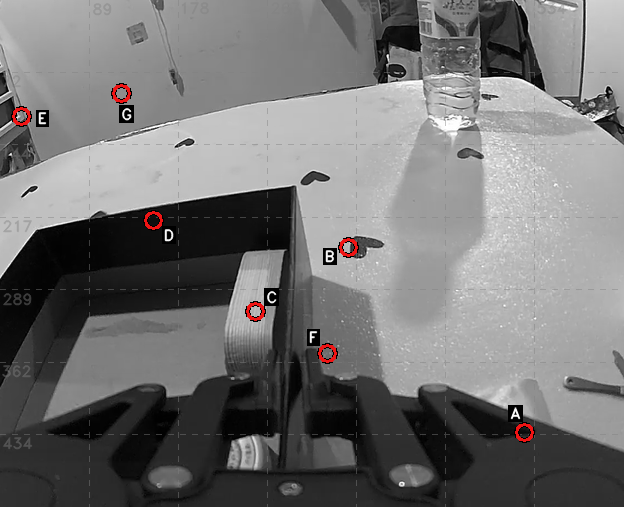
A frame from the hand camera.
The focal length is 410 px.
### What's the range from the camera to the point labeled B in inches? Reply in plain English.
The point labeled B sits about 11.6 in away.

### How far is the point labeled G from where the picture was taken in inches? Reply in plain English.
That's 42.1 in.

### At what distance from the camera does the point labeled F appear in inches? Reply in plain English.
About 8.8 in from the camera.

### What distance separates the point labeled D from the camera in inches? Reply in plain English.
9.8 in from the camera.

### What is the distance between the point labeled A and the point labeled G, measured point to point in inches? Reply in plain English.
Somewhere around 50.4 in.

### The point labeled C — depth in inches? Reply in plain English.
It's 7.9 in away.

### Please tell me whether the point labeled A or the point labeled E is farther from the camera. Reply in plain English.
My answer is the point labeled E.

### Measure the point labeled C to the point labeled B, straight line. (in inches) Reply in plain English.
~4.5 in

